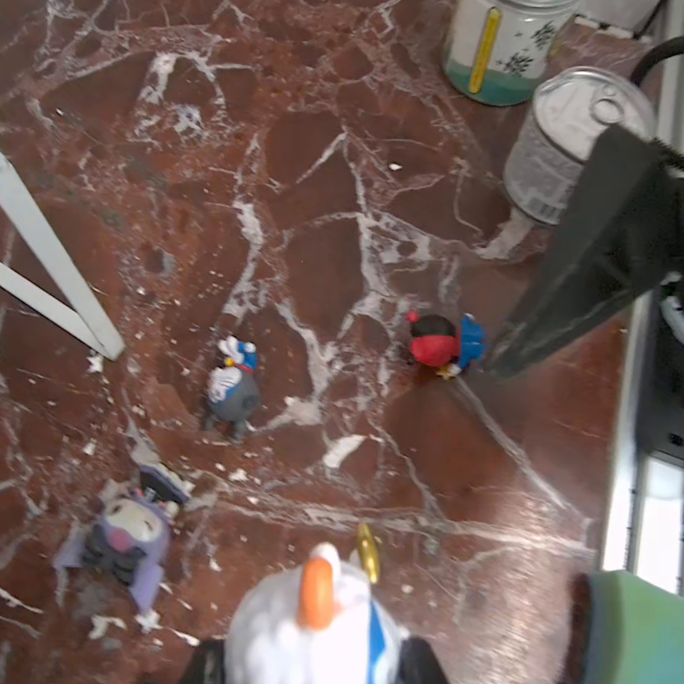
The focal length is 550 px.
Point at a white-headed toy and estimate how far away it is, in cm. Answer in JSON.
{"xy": [313, 646], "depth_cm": 7.8}
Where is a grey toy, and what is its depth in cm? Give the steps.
Position in the image: (232, 393)
Edge pixels: (223, 422), (249, 342)
Apparent span = √((249 − 223)² + (422 − 342)²) = 84 px
Actual span ≈ 4.7 cm
Depth = focal length × actual span ÷ apparent span = 550 × 4.7 ÷ 84 = 30.8 cm
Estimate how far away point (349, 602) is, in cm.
8.4
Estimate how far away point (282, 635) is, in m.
0.080
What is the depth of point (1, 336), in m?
0.337
